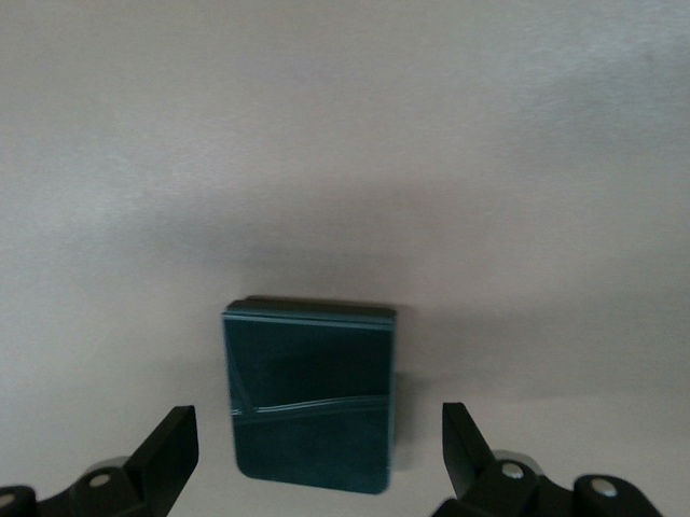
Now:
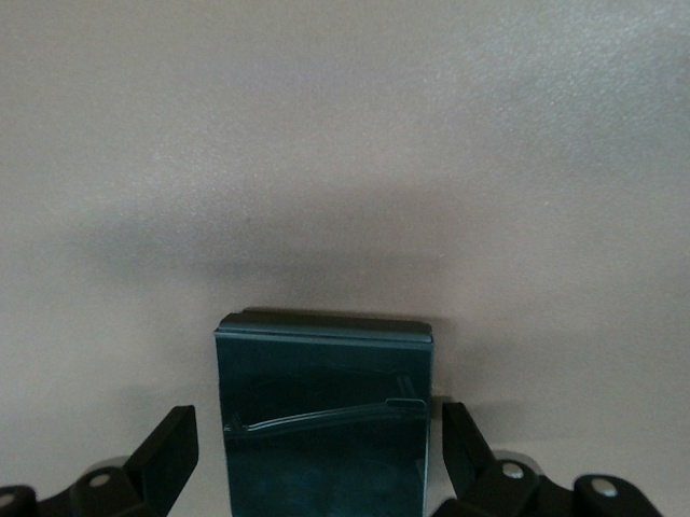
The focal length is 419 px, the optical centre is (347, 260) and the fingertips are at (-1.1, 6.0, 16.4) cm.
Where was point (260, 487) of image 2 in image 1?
[260, 440]
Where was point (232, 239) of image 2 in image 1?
[237, 240]
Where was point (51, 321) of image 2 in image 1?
[89, 306]
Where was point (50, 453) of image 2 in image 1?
[87, 417]
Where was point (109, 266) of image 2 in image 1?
[137, 261]
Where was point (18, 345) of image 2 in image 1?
[62, 325]
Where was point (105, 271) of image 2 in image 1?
[133, 266]
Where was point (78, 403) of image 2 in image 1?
[111, 374]
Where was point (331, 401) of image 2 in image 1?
[315, 372]
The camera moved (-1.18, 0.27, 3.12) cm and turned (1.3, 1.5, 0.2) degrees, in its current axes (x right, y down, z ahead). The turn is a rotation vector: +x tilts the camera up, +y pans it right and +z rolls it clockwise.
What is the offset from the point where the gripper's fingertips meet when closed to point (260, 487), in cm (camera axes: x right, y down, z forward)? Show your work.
In image 1: (260, 440)
Lens distortion: small
Corrected for the turn = (260, 440) rotated by (-1.3, -1.5, -0.2) degrees = (248, 453)
Parallax in y = 453 - 487 = -34 px
Pixels from centre = 453 - 260 = 193 px
Depth = (focal length × move down - pixels from centre × move ahead) / parallax = (419 × 0.27 - 193 × 3.12) / (-34) = (113.13 - 602.16) / (-34) = -489.03 / (-34) = 14.4 cm
Right of the camera = (x - centre x) × depth / focal length = (260 - 347) × 14.4 / 419 = -3.0 cm
Down from the camera = (y - centre y) × depth / focal length = (487 - 260) × 14.4 / 419 = 7.8 cm
Offset = (right, down, depth) - fingertips = (-3.0, 7.8, 14.4) - (-1.1, 6.0, 16.4) = (-1.9, 1.8, -2.0) cm
Is that point where the fingertips would close? maybe
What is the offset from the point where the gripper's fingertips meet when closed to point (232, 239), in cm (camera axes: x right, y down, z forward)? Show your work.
In image 1: (237, 240)
Lens distortion: small, but the shift is too small to rely on once the turn is undone
Depth by eye ≈ 14.4 cm
Right of the camera = (x - centre x) × depth / focal length = (232 - 347) × 14.4 / 419 = -4.0 cm
Down from the camera = (y - centre y) × depth / focal length = (239 - 260) × 14.4 / 419 = -0.7 cm
Offset = (right, down, depth) - fingertips = (-4.0, -0.7, 14.4) - (-1.1, 6.0, 16.4) = (-2.9, -6.7, -2.0) cm
Is that point where the fingertips would close? no
